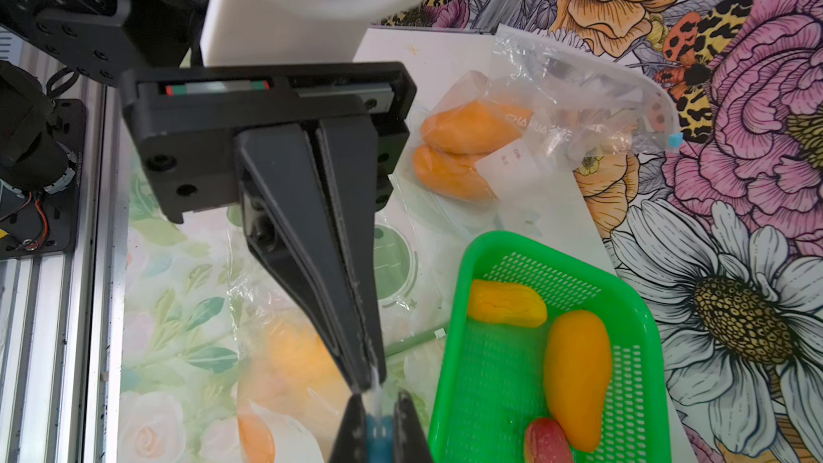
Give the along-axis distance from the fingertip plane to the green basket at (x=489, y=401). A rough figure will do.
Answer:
About 22 cm
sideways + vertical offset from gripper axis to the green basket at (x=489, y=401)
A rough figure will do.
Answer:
14 cm right, 30 cm down
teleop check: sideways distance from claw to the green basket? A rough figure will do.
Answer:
14 cm right
